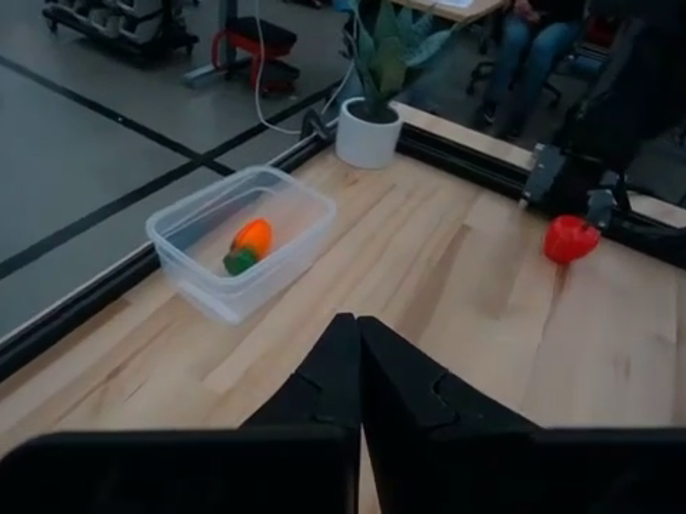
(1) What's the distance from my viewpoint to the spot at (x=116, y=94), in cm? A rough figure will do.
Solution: ~264 cm
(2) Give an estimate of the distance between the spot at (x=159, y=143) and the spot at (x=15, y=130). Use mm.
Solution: ~694 mm
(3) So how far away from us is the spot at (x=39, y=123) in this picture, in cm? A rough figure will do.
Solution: ~227 cm
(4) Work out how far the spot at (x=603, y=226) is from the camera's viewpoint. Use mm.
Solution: ~674 mm
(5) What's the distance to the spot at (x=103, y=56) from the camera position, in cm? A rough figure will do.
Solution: ~300 cm
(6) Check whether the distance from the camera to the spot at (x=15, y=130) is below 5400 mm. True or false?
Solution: true
